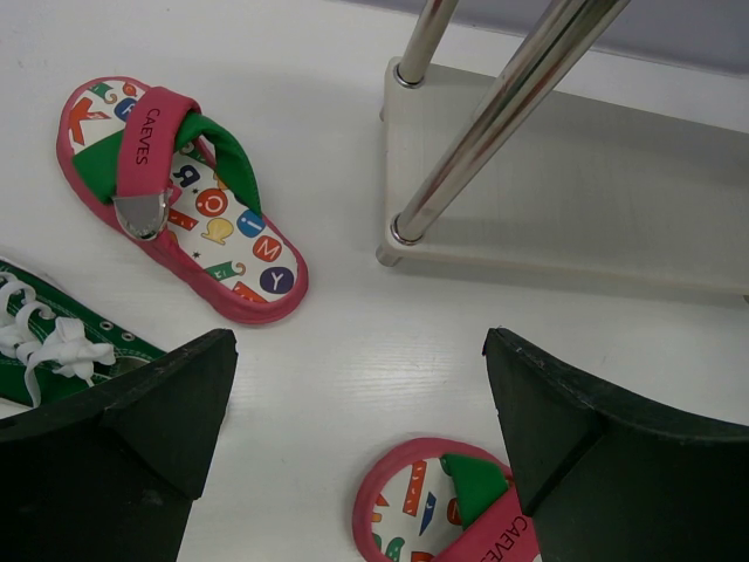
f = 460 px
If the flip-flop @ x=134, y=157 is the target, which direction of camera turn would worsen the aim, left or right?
Right.

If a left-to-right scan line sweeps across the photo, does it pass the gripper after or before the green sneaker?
After.

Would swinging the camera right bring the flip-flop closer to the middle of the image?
No.

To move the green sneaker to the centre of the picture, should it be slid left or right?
Right.

